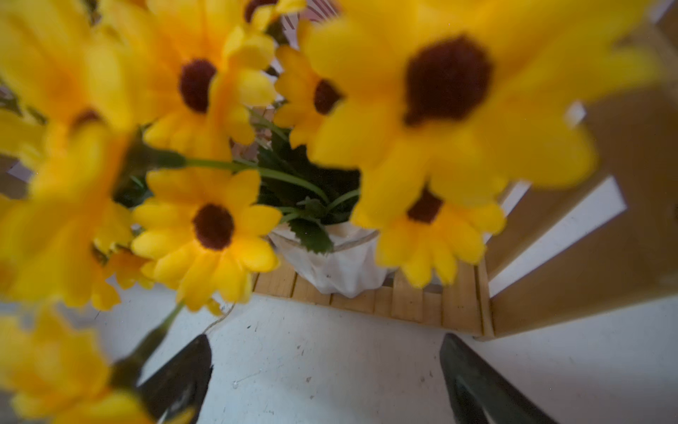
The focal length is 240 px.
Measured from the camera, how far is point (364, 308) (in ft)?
0.53

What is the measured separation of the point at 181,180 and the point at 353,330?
0.15 meters

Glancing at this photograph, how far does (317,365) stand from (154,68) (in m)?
0.18

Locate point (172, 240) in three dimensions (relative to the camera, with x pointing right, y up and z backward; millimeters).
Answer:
(-42, -7, -65)

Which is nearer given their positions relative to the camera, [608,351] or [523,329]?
[523,329]

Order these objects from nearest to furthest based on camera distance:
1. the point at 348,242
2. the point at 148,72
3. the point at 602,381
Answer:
the point at 148,72 < the point at 348,242 < the point at 602,381

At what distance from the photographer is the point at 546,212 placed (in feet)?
0.34

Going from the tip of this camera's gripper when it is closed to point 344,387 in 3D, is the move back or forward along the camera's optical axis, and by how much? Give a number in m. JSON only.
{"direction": "forward", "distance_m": 0.064}

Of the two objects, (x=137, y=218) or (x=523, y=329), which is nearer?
(x=137, y=218)

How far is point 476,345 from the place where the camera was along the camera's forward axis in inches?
6.13

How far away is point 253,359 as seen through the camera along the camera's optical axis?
0.587 feet

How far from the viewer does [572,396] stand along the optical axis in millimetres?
135

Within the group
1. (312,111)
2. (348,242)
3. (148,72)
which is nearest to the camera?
(148,72)

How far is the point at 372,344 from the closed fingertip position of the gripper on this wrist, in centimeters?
8.8

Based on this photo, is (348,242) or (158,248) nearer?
(158,248)

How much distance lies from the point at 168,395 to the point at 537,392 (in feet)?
0.62

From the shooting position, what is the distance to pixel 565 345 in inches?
5.80

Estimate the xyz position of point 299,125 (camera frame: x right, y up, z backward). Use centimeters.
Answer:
(-1.0, 2.7, -8.0)

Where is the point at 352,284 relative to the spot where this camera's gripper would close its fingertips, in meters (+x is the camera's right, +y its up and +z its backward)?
(0.014, 0.010, -0.047)

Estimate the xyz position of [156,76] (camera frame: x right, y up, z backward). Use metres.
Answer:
(-0.041, 0.030, -0.056)

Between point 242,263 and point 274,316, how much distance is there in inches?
5.86

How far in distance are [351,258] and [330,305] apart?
7.2cm

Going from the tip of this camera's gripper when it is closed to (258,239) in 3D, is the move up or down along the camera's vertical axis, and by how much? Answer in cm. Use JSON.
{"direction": "up", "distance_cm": 4.4}

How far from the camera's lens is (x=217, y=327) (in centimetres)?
19.7

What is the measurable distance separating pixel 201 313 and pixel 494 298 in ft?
0.73

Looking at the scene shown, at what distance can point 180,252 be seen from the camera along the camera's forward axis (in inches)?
2.54

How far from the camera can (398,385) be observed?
0.15 meters
